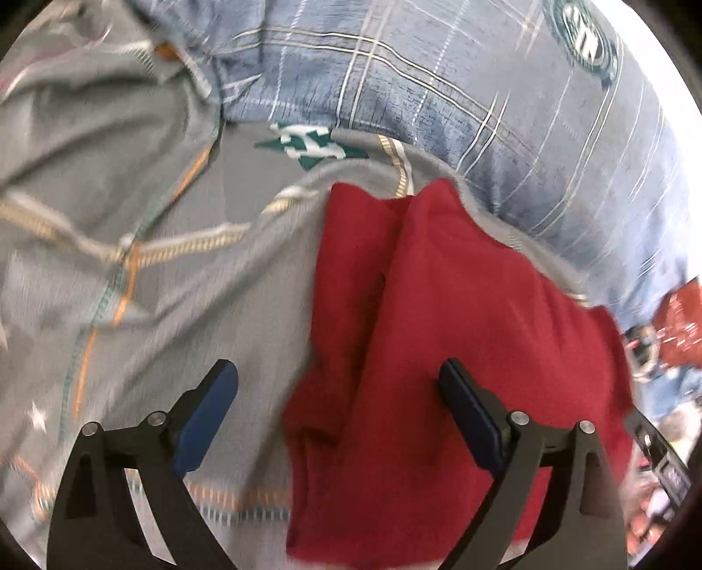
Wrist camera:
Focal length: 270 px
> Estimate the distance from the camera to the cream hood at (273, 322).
Can't see any cream hood.
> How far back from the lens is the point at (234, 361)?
11.3 cm.
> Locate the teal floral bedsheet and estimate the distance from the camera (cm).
Teal floral bedsheet not visible.
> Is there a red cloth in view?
Yes.
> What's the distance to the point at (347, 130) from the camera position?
21.3 cm.
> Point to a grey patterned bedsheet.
(132, 228)
